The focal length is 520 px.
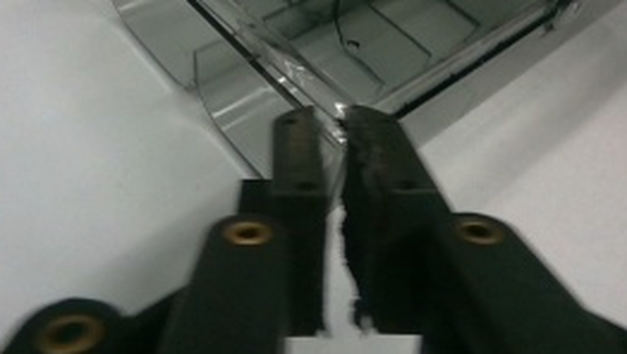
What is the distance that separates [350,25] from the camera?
0.194m

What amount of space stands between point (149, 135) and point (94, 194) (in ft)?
0.084

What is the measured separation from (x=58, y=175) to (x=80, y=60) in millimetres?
47

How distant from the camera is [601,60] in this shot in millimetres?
215

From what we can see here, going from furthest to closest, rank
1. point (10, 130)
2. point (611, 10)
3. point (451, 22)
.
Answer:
point (611, 10)
point (451, 22)
point (10, 130)

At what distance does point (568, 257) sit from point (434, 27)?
99mm

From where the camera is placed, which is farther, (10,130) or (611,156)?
(611,156)

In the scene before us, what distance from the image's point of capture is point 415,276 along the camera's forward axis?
3.14 inches

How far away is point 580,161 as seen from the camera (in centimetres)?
18.4

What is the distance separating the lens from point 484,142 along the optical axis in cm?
18.1

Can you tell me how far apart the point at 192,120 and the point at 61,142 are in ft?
0.133

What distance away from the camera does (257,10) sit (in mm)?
199

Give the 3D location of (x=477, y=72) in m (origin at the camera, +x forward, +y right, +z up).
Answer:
(0.141, 0.044, 0.028)

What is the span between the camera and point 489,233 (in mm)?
73

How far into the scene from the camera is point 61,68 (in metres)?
0.170

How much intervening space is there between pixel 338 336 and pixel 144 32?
116mm

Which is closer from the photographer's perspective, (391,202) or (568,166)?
(391,202)

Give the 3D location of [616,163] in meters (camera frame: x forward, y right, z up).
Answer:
(0.186, 0.104, 0.005)

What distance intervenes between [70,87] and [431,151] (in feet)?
0.400

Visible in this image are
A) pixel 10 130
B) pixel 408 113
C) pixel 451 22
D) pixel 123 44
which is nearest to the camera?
pixel 408 113

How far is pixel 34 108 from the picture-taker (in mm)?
160

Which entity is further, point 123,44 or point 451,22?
point 451,22

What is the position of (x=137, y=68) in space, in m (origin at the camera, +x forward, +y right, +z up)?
(0.175, -0.061, 0.038)
